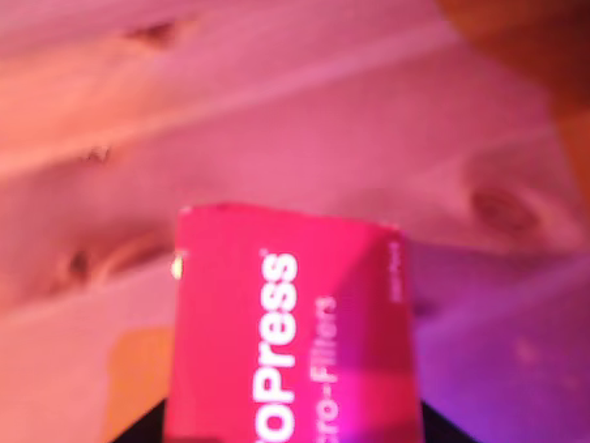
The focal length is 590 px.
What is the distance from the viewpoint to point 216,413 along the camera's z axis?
0.245 ft

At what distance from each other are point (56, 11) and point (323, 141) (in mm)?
110

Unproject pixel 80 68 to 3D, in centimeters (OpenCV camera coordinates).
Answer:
(-7.4, -5.3, 20.5)

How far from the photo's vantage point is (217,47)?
0.217 metres

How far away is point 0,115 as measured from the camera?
0.191m

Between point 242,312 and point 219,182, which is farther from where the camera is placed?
point 219,182

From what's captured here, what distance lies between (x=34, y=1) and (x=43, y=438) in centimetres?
15.7

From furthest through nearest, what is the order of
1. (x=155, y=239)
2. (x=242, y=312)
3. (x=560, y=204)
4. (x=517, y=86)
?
(x=517, y=86), (x=560, y=204), (x=155, y=239), (x=242, y=312)

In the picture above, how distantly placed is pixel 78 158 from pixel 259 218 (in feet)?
0.391

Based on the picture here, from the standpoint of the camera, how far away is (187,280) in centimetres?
8.4

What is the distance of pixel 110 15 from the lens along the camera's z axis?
219mm

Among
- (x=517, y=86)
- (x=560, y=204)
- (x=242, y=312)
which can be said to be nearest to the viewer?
(x=242, y=312)

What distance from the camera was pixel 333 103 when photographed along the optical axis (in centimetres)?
21.0

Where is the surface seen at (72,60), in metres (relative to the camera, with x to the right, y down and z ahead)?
(-0.078, -0.056, 0.206)

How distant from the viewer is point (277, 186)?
190 millimetres

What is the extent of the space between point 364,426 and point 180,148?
135mm

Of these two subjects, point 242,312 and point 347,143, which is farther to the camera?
point 347,143

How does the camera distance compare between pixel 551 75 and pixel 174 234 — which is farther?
pixel 551 75

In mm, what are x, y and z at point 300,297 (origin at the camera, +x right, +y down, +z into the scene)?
(1, 11, 83)

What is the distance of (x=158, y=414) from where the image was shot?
0.100m

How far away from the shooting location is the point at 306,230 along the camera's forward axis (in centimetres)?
8.8

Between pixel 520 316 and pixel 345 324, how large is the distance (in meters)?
0.112
